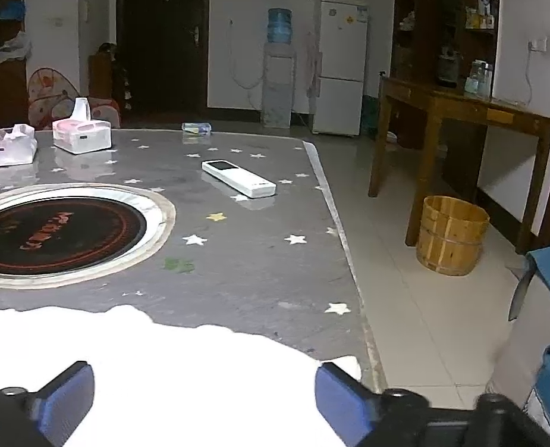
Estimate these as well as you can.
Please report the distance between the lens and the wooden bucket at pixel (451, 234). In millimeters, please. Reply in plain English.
The distance between the lens and the wooden bucket at pixel (451, 234) is 1856 mm.
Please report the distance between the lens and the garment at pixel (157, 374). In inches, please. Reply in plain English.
The garment at pixel (157, 374) sits 9.8 in from the camera.
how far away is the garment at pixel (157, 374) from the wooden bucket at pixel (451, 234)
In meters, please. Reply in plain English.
The vector from the wooden bucket at pixel (451, 234) to the garment at pixel (157, 374) has a length of 1.823 m.
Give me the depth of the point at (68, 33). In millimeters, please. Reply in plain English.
The point at (68, 33) sits 3584 mm from the camera.
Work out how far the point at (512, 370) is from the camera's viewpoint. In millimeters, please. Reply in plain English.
The point at (512, 370) lies at roughly 987 mm from the camera.
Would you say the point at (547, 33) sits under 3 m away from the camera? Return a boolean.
True
